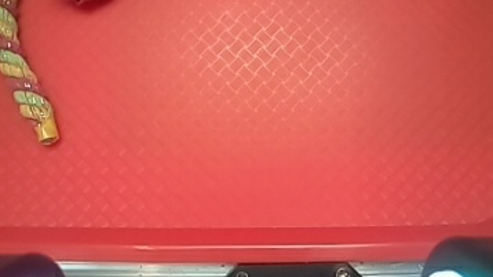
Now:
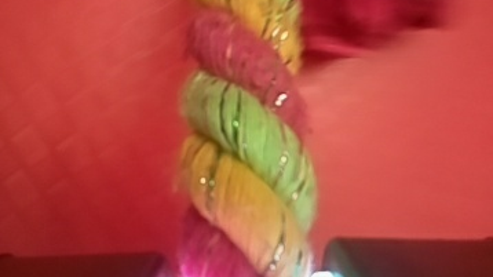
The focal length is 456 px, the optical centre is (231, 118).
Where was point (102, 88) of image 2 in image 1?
[39, 27]
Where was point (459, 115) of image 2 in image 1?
[189, 3]
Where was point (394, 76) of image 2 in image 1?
out of view
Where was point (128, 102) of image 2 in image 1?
[49, 30]
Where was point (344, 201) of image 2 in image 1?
[143, 51]
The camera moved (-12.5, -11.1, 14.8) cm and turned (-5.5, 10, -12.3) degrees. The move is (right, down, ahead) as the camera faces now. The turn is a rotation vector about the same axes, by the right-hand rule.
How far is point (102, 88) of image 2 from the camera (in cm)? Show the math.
In image 1: (39, 27)
Lens distortion: small
Corrected for the turn = (39, 27) rotated by (5.5, -10, 12.3) degrees = (-37, -84)
Parallax in y = -84 - 88 = -172 px
Pixels from centre = -84 - 118 = -202 px
Depth = (focal length * move down - pixels from centre * move ahead) / parallax = (456 * (-11.1) - (-202) * 14.8) / (-172) = (-5061.6 - (-2989.6)) / (-172) = -2072 / (-172) = 12.0 cm
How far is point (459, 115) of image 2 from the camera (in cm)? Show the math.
In image 1: (189, 3)
Lens distortion: small
Corrected for the turn = (189, 3) rotated by (5.5, -10, 12.3) degrees = (137, -64)
Parallax in x = 137 - 459 = -322 px
Pixels from centre = 137 - 231 = -94 px
Depth = (focal length * move right - pixels from centre * move ahead) / parallax = (456 * (-12.5) - (-94) * 14.8) / (-322) = (-5700 - (-1391.2)) / (-322) = -4308.8 / (-322) = 13.4 cm
